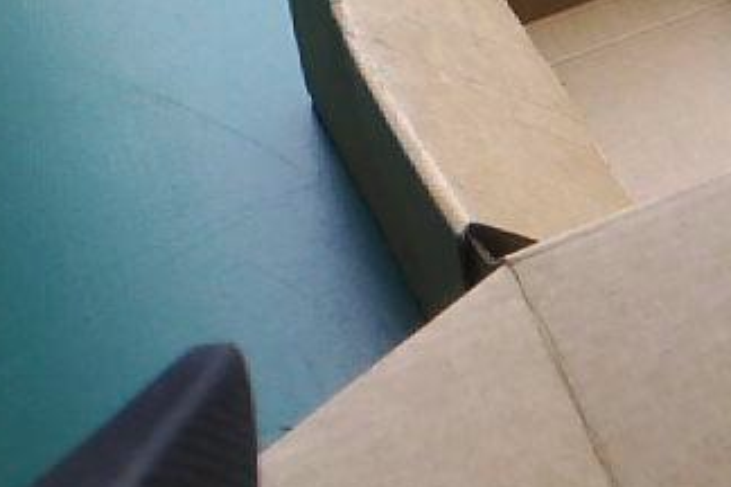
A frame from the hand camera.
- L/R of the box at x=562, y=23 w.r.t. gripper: right
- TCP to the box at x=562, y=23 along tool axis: 0.37 m
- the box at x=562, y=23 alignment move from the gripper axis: right 0.03 m, then down 0.06 m
